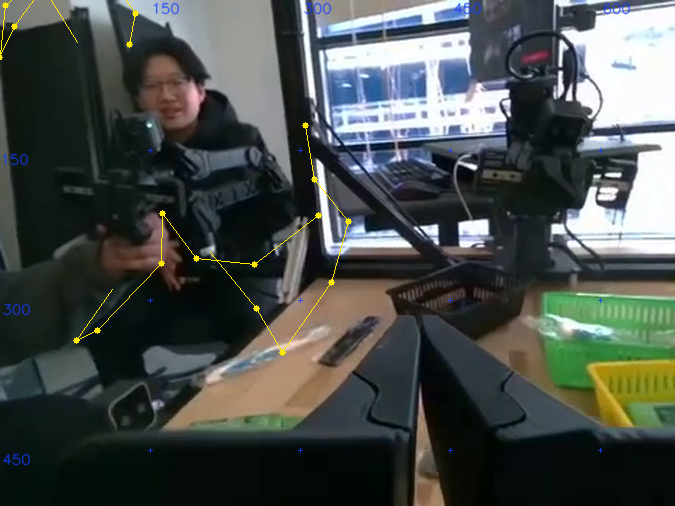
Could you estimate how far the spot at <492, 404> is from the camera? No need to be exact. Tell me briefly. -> Close to 63 mm.
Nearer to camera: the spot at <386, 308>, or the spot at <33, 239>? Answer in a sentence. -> That's the spot at <386, 308>.
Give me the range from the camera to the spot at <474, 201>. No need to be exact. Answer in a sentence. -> Its depth is about 998 mm.
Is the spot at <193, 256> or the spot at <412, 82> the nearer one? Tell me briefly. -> the spot at <193, 256>
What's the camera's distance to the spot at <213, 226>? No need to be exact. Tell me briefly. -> Roughly 888 mm from the viewpoint.
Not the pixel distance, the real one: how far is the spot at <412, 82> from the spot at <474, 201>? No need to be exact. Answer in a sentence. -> That's roughly 2379 mm.
